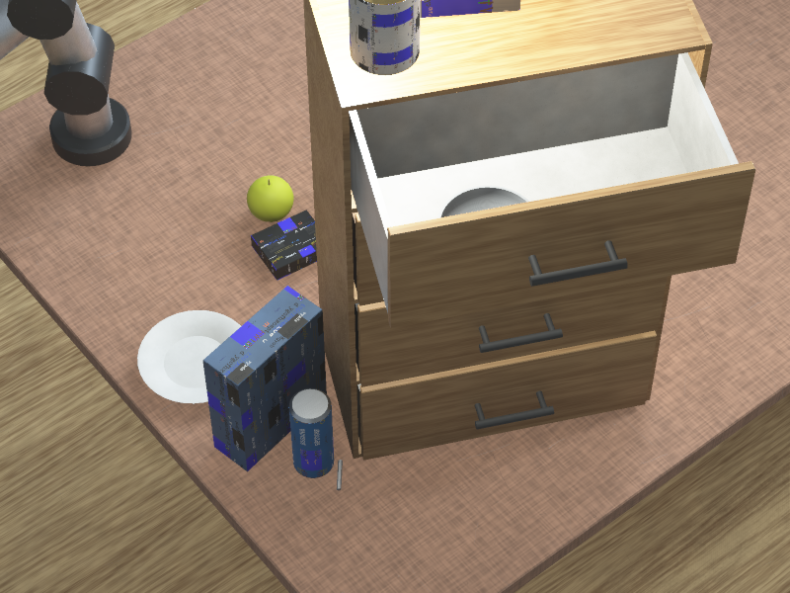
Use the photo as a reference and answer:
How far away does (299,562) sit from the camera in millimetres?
2467

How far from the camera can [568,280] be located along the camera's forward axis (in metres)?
2.072

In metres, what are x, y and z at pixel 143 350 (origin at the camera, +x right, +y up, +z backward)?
(-0.339, -0.073, -2.650)

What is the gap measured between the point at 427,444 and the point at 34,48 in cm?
177.7

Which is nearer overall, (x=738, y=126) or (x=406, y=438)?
(x=406, y=438)

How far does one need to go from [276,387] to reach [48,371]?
3.671 ft

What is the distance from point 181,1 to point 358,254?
1.989m

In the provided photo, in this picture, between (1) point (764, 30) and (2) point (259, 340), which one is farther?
(1) point (764, 30)

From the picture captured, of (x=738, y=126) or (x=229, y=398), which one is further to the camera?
(x=738, y=126)

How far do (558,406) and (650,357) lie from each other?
13.8 cm

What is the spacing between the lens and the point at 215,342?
8.768ft

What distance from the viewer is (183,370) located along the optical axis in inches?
104.10

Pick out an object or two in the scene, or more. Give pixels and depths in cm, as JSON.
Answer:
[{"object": "box", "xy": [264, 376], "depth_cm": 243.9}, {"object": "plate", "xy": [182, 353], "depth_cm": 266.1}]

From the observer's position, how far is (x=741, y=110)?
294.1 centimetres

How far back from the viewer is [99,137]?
2.861 metres

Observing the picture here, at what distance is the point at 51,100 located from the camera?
9.102 feet

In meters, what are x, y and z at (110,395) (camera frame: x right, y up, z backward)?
(-0.503, -0.175, -3.468)

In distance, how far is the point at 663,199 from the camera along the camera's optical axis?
2001 mm
